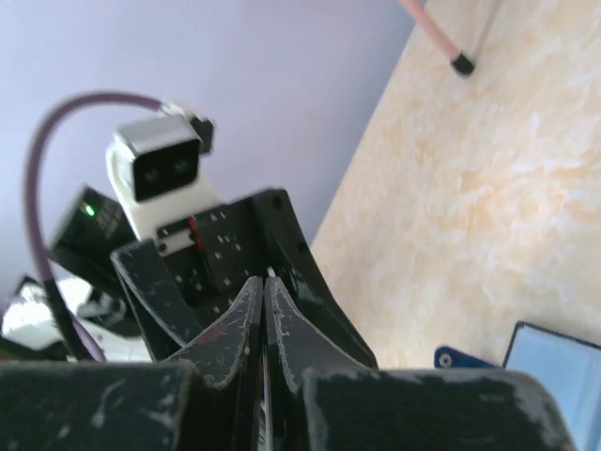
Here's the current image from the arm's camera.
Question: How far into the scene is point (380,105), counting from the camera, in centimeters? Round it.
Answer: Roughly 71cm from the viewpoint.

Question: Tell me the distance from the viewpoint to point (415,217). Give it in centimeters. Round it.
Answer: It's roughly 50cm from the lens.

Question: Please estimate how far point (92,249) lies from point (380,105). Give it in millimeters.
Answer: approx 567mm

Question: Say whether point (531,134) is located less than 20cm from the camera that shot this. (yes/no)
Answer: No.

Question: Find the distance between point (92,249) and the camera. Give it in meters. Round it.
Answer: 0.27m.

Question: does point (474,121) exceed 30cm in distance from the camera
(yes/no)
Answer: Yes.

